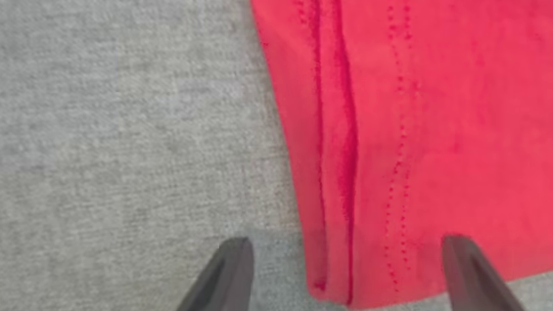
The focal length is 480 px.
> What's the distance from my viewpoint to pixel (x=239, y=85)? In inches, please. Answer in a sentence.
Its depth is about 4.9 inches.
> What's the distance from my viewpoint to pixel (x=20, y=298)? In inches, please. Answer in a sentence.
Its depth is about 4.7 inches.
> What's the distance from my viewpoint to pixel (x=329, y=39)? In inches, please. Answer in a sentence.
Its depth is about 4.8 inches.
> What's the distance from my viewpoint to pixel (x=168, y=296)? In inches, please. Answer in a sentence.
Its depth is about 4.7 inches.
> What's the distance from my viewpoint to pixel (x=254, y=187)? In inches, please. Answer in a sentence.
Its depth is about 4.8 inches.
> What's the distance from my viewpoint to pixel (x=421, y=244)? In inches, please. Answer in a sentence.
Its depth is about 4.7 inches.
